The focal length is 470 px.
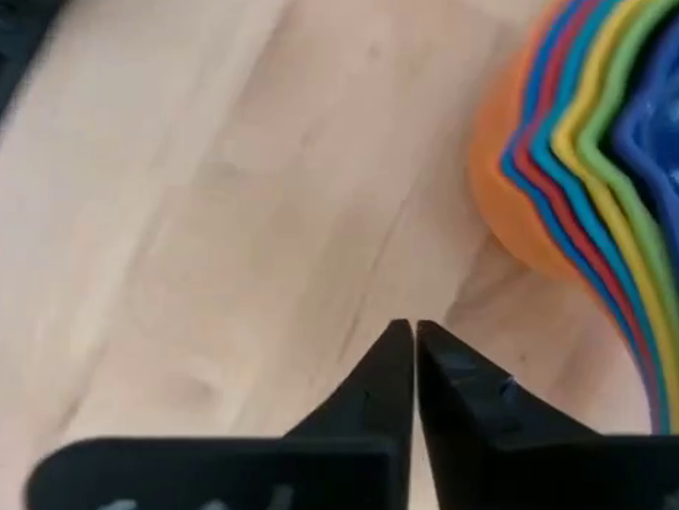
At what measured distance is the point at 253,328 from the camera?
155 millimetres

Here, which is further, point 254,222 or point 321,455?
point 254,222

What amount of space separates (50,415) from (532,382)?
0.517ft

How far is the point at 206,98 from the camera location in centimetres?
15.0

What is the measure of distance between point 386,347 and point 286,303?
72mm

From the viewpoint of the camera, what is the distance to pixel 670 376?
9.1 cm

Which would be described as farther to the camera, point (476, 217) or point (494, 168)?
point (476, 217)

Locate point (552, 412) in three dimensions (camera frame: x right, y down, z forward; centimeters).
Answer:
(2.9, 2.2, 6.2)

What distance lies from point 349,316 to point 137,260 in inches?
2.71

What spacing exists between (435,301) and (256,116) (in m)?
0.083

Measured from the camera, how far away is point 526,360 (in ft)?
0.519

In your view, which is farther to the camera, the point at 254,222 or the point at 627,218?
the point at 254,222

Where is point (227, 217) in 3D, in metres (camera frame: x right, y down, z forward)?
(-0.035, -0.012, 0.153)

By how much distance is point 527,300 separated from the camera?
15.7cm

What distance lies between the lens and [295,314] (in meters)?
0.155

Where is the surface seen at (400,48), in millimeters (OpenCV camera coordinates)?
(20, -66, 151)

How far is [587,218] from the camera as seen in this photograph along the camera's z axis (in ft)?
0.302

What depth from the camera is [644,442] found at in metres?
0.034

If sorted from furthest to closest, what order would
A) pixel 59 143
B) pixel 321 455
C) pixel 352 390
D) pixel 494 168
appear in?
1. pixel 59 143
2. pixel 494 168
3. pixel 352 390
4. pixel 321 455

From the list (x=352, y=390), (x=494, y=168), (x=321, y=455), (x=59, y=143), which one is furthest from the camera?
(x=59, y=143)

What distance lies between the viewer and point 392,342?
0.294 ft

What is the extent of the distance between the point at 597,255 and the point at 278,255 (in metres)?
0.094
